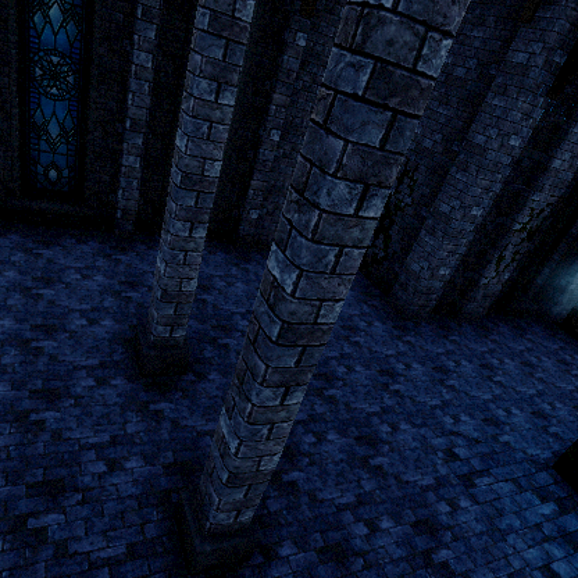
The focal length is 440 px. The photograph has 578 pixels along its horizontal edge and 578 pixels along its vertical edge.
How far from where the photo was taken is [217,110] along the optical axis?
16.9 ft

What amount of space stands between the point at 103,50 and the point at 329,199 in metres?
8.06

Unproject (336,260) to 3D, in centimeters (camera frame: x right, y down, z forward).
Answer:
(31, -17, 296)

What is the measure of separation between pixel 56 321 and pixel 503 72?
9.48 m

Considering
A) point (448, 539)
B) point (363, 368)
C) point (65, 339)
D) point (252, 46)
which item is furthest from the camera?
point (252, 46)

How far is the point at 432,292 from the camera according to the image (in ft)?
35.9

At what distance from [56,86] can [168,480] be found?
7815 millimetres

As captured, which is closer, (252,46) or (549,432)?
(549,432)

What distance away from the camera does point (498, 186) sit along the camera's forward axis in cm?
989

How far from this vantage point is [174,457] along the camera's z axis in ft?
18.2

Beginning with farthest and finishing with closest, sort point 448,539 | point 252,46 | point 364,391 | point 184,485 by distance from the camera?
point 252,46 → point 364,391 → point 448,539 → point 184,485

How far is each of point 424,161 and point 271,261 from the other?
30.1 feet

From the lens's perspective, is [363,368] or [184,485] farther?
[363,368]

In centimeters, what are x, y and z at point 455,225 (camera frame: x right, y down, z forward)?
(360, -133, 1000)

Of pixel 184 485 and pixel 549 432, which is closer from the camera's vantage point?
pixel 184 485

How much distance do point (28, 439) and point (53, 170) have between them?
6439 mm

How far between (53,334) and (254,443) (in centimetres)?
475

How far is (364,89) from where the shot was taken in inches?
96.7

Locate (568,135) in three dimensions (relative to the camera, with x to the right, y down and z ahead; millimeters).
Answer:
(5895, -3183, 9953)

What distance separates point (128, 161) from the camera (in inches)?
378

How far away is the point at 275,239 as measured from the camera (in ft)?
10.4

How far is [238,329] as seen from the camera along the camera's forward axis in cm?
854

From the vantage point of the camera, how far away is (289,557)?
4833mm
